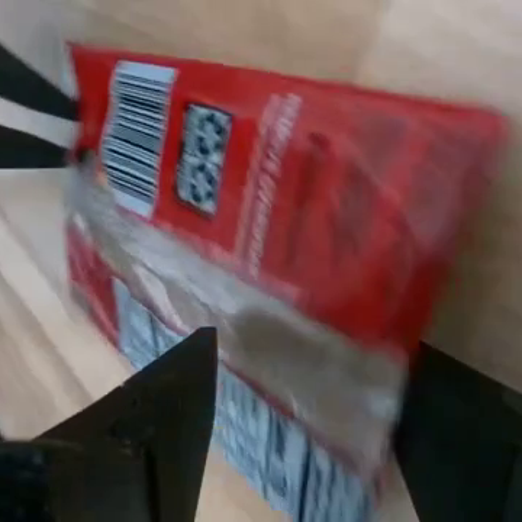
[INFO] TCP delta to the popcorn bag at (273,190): Left by 0.005 meters / up by 0.036 meters / forward by 0.002 meters.
